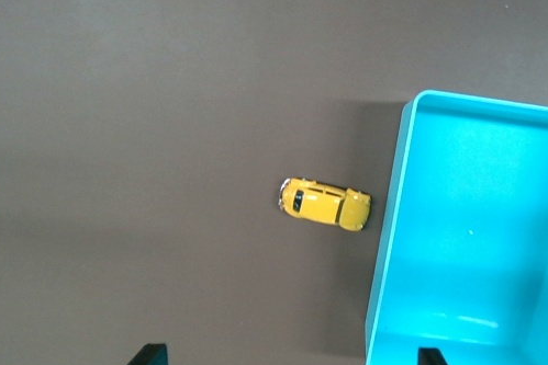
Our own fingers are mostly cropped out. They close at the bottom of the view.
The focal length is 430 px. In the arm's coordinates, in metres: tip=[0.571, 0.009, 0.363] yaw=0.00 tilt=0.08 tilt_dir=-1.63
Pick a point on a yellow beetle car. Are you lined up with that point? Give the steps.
Yellow beetle car: at (315, 201)
Going straight down, the gripper lands at: (313, 196)
Offset right in the picture ~ 0.002 m
Offset up in the picture ~ -0.006 m
Picture right, in the arm's axes = (cos(yaw), sin(yaw)) = (cos(0.00), sin(0.00)) = (1.000, 0.000)
Picture up, in the arm's axes = (-sin(yaw), cos(yaw)) = (0.000, 1.000)
Move = offset right * picture right + offset up * picture up = 0.002 * (1.000, 0.000) + (-0.006) * (0.000, 1.000) = (0.002, -0.006) m
New position = tip + move = (0.571, 0.009) + (0.002, -0.006) = (0.573, 0.003) m
Length of the move = sqrt(0.002**2 + (-0.006)**2) = 0.006 m
Lined up (within 0.02 m)? 0.006 < 0.02, so yes
